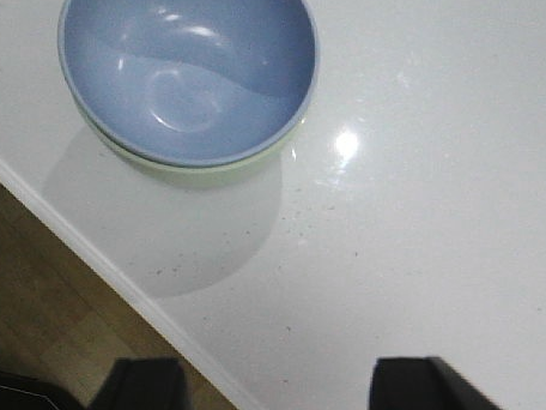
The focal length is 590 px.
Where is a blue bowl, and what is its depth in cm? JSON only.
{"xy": [190, 65], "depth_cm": 37.1}
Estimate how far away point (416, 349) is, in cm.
33.4
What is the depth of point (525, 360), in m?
0.336
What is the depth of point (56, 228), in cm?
34.6
